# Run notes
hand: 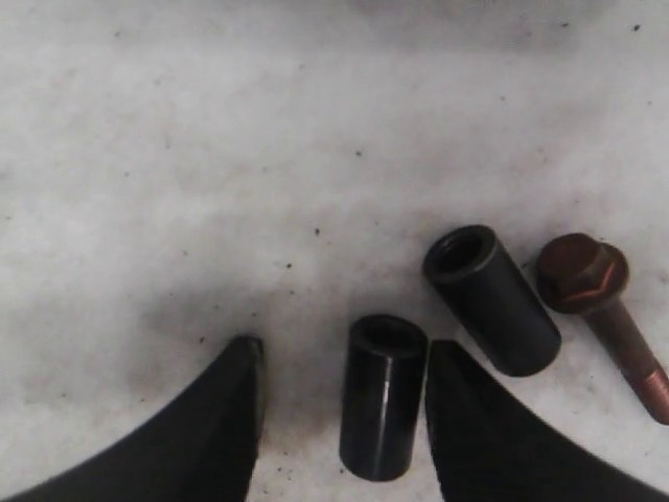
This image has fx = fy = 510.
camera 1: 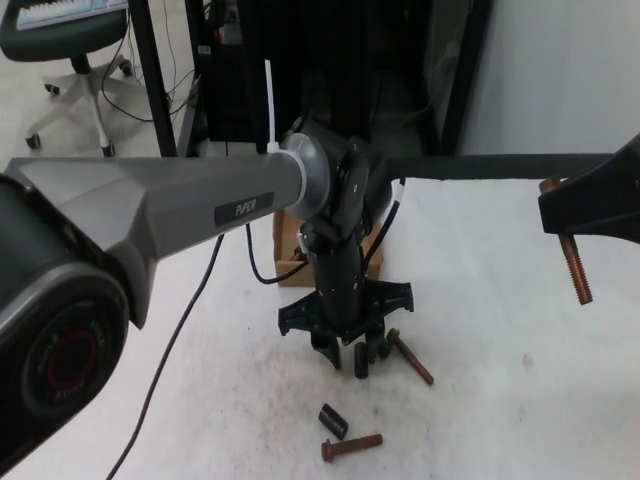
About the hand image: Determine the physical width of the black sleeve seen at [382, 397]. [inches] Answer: roughly 0.6 inches
